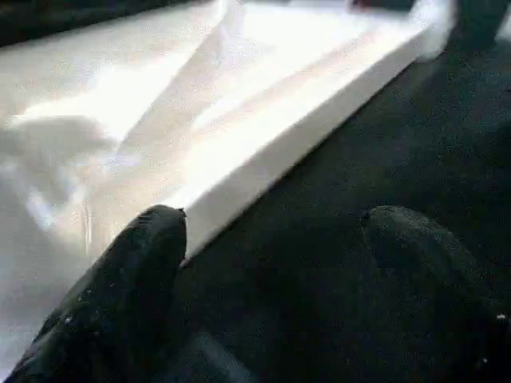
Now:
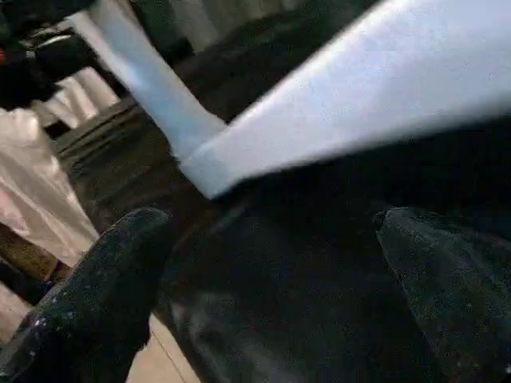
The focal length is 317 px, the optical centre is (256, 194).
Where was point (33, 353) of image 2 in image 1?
on the gripper
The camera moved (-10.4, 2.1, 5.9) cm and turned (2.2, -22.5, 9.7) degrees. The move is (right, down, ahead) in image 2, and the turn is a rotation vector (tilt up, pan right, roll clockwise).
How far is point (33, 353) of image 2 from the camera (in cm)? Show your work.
In image 1: it moves with the camera, so can't triangulate
Depth by eye ≈ 5.1 cm
